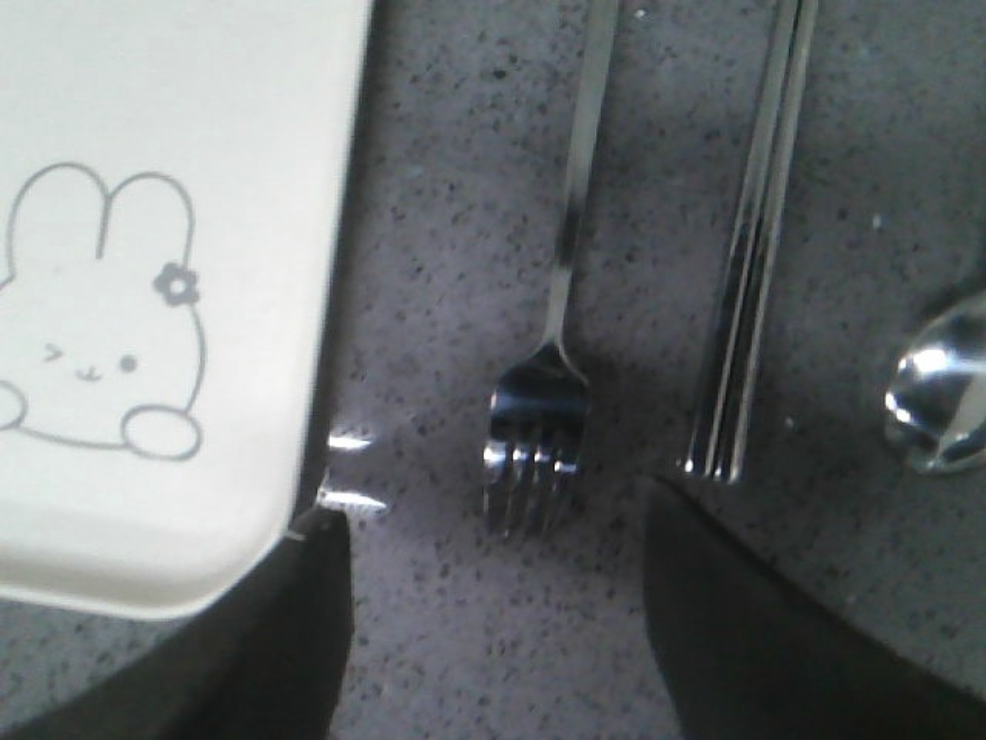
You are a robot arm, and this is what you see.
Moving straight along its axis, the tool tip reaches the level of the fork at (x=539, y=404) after 0.080 m.
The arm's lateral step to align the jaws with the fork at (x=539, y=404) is 0.010 m right.
